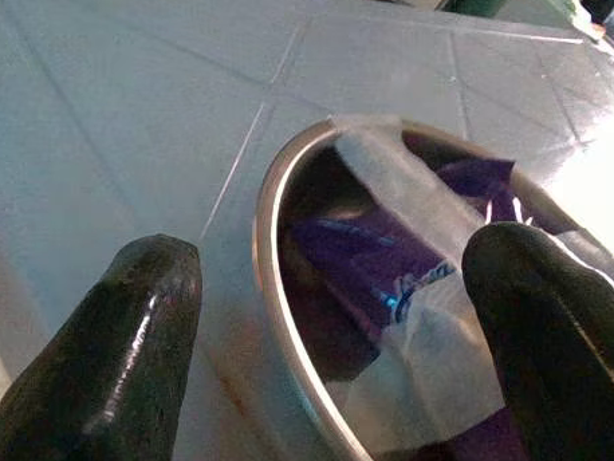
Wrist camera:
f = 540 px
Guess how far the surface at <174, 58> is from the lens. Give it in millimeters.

206 millimeters.

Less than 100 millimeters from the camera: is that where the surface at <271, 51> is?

No.

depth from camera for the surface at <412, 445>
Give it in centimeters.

12.5 centimeters.

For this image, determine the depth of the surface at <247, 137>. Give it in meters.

0.197 meters.

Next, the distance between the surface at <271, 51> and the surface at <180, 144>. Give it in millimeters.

94 millimeters.

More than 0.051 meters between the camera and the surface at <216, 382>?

Yes.

